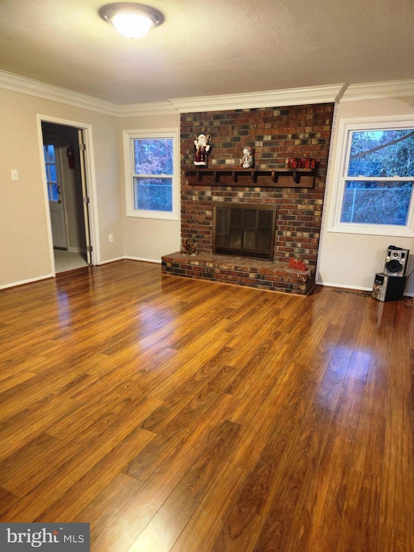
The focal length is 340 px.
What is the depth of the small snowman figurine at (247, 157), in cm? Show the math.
Opposite edges: (247, 147), (247, 168)
Real span ≈ 29.5 cm
Span in the image = 168 - 147 = 21 px
Distance from the camera = focal length × real span / span in the image = 340 × 29.5 / 21 = 477.6 cm
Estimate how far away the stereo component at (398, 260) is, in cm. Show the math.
Opposite edges: (398, 246), (393, 275)
Real span ≈ 33.8 cm
Span in the image = √((398 - 393)² + (275 - 246)²) = 29 px
Distance from the camera = focal length × real span / span in the image = 340 × 33.8 / 29 = 396.3 cm
